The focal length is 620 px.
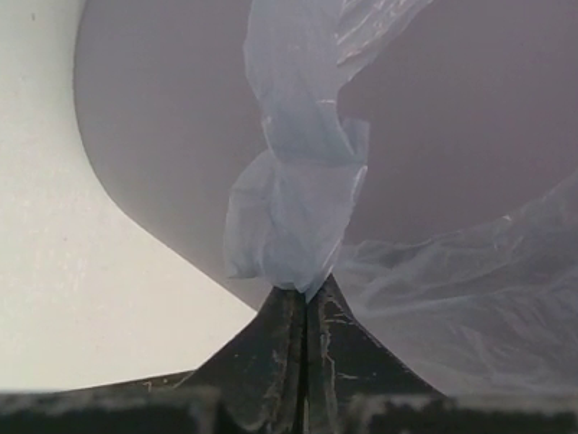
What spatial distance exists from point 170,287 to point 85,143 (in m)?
0.100

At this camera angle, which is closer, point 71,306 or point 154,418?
point 154,418

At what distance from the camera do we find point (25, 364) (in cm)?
29.8

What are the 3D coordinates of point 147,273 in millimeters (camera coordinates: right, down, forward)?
(-75, 30, 334)

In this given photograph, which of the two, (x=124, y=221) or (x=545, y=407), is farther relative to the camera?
(x=124, y=221)

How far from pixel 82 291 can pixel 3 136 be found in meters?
0.088

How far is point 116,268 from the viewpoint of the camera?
1.044 feet

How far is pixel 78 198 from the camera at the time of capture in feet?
0.956

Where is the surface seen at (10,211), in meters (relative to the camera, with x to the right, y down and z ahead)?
(-0.120, -0.003, 0.271)

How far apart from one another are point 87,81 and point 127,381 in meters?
0.168

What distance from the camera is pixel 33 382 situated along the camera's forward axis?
304 millimetres

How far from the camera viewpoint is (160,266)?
1.107 ft

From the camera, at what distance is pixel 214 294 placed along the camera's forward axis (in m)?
0.375

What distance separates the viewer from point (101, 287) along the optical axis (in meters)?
0.316

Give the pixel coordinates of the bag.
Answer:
(297, 204)

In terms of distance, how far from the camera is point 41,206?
0.918 ft

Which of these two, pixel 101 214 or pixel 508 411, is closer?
pixel 508 411

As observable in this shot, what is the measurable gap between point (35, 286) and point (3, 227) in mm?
34
